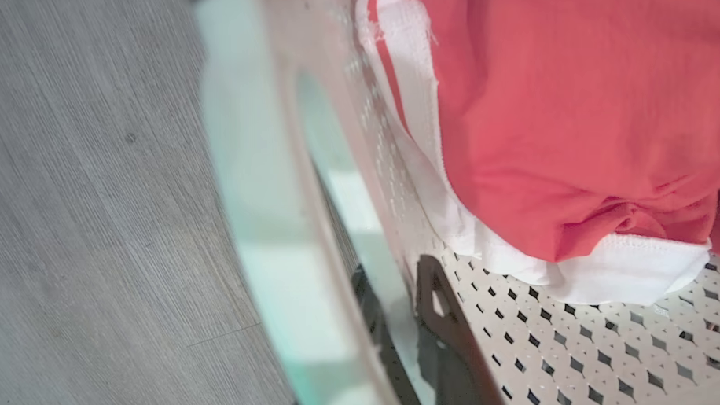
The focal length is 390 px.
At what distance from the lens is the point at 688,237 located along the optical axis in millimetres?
151

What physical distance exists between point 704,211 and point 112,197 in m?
0.495

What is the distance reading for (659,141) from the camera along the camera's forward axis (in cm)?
11.8

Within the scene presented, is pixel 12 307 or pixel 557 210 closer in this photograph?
pixel 557 210

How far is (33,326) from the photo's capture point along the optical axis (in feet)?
1.548

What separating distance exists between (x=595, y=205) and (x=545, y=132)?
4.7cm

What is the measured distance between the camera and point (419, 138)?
0.371ft

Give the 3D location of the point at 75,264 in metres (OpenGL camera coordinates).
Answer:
(-0.310, -0.069, -0.452)

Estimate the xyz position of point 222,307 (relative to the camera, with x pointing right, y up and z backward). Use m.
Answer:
(-0.157, -0.122, -0.460)

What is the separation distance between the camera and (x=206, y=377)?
1.595 feet

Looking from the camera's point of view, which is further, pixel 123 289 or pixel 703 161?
pixel 123 289

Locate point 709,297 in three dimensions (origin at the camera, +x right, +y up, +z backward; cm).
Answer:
(16.4, -4.5, -15.7)

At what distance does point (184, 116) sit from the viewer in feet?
1.332

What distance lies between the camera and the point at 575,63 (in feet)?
0.370

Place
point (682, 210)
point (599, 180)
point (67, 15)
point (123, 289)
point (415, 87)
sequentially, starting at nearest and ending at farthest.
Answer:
point (415, 87) → point (599, 180) → point (682, 210) → point (67, 15) → point (123, 289)

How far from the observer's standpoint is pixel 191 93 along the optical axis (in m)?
0.400

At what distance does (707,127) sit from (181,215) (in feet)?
1.448

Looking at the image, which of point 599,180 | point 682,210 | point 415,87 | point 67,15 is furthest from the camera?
point 67,15

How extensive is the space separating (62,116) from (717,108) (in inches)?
20.01

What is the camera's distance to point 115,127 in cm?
41.1

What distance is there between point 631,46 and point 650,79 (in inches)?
0.49

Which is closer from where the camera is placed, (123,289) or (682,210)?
(682,210)

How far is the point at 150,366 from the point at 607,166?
537mm
